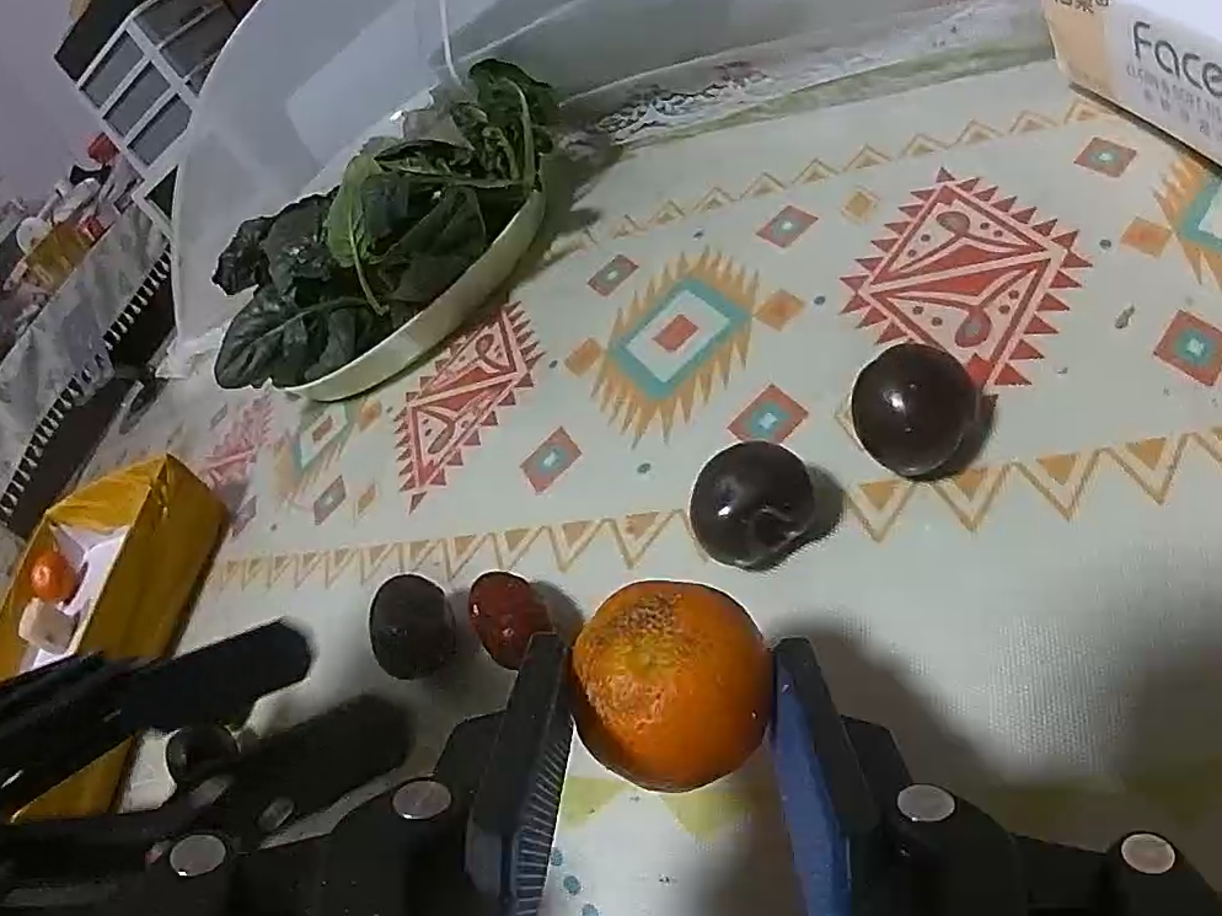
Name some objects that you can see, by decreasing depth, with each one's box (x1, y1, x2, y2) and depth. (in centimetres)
1. green leafy vegetable: [214, 59, 558, 389]; 30.9 cm
2. white plate: [290, 192, 546, 401]; 30.3 cm
3. dark round fruit: [369, 574, 456, 680]; 18.6 cm
4. dark round fruit: [468, 572, 553, 670]; 17.8 cm
5. dark round fruit: [688, 441, 816, 568]; 15.9 cm
6. dark round fruit: [851, 342, 980, 478]; 15.2 cm

